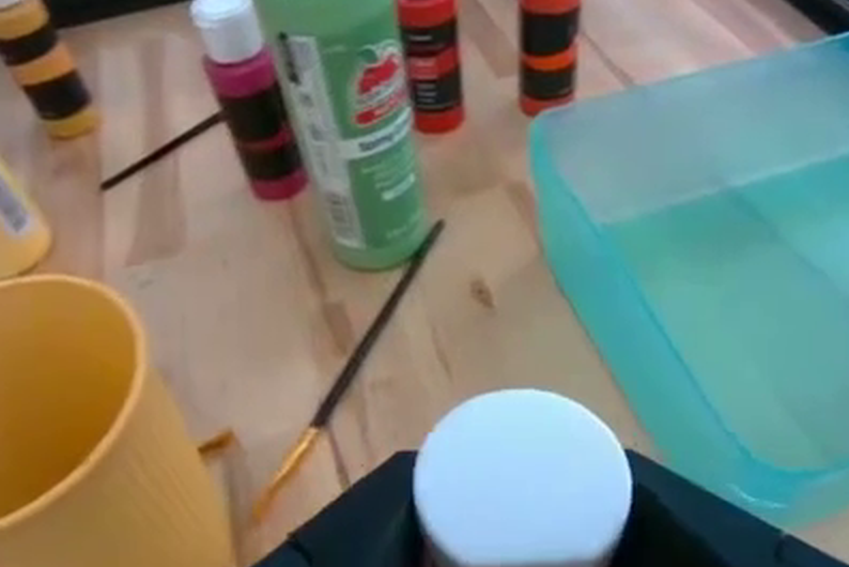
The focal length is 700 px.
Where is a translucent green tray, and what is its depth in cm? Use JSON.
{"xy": [839, 210], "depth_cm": 33.6}
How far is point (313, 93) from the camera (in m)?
0.26
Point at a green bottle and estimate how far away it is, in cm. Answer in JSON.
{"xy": [330, 26], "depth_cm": 23.9}
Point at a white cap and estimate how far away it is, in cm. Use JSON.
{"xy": [520, 467], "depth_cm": 8.8}
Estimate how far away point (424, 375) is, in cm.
29.7
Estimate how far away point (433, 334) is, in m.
0.31
